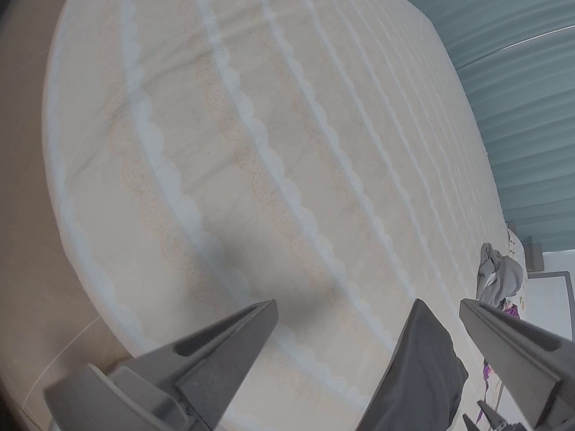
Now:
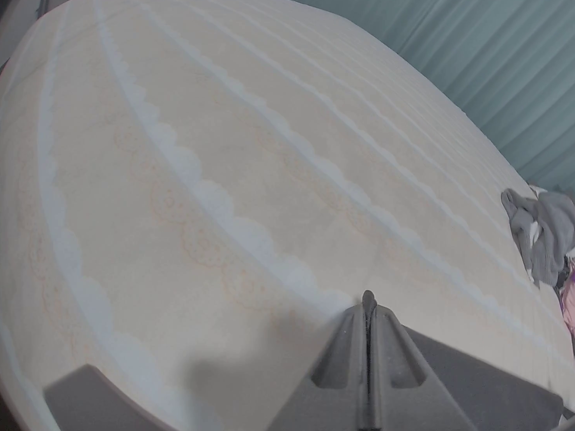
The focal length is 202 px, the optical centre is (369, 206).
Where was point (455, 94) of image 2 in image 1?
[488, 127]
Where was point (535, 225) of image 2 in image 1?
[493, 275]
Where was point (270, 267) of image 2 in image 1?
[408, 288]
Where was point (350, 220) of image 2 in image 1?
[426, 268]
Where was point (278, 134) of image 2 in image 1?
[412, 221]
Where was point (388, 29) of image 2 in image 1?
[460, 41]
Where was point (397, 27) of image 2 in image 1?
[469, 44]
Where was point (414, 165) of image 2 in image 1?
[449, 232]
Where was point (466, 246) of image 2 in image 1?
[454, 281]
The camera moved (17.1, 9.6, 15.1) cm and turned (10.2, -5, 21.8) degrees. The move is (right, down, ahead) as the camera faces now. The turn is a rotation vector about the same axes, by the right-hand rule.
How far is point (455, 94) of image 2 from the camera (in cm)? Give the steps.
Same point in image 1: (488, 127)
Lens distortion: too large to triangulate
Estimated depth ≈ 119.9 cm
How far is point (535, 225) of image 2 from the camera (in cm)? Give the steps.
Same point in image 1: (493, 275)
Lens distortion: too large to triangulate
Estimated depth ≈ 31.4 cm
